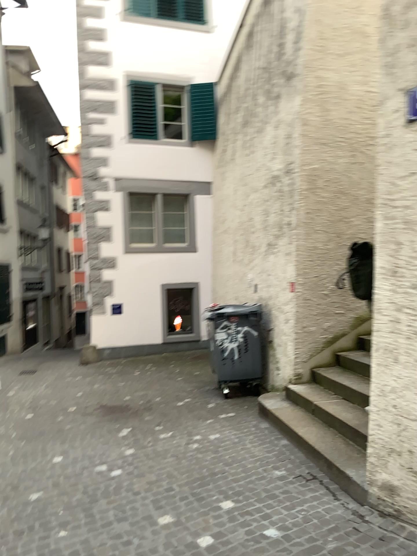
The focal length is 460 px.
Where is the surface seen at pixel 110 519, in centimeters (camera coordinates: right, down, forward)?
(-73, 180, 342)

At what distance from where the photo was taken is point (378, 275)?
3143mm

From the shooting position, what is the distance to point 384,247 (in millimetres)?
3115

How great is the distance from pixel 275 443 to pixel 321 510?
1.36 metres

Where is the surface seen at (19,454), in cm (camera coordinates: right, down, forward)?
(-203, 190, 494)

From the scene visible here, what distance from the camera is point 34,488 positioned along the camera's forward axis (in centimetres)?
405

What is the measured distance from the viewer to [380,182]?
3.14 metres

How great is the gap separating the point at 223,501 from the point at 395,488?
1.25 m

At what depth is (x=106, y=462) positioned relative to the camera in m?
4.47

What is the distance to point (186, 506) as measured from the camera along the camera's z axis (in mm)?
3477

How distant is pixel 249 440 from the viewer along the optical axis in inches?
184

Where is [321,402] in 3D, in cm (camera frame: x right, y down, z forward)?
(119, 133, 489)

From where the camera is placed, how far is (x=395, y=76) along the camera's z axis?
310cm

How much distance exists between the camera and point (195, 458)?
4363mm

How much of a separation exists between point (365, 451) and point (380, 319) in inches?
50.7
